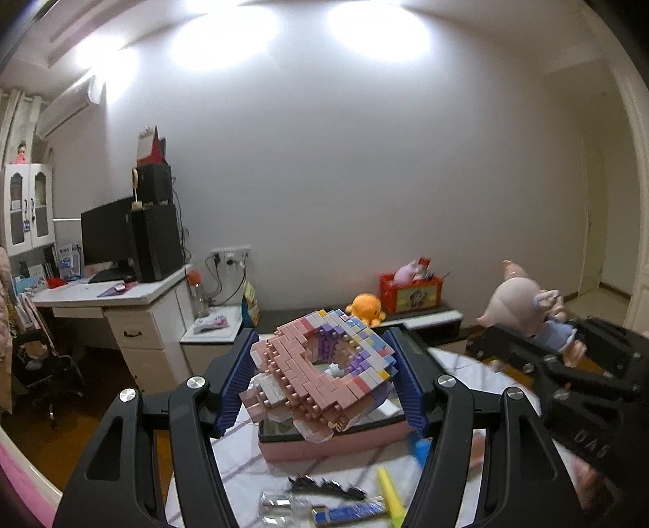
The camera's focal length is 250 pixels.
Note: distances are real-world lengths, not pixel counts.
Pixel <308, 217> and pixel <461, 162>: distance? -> Approximately 1.09 m.
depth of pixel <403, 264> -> Approximately 1.48 m.
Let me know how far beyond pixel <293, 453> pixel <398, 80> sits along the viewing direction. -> Approximately 0.94 m.
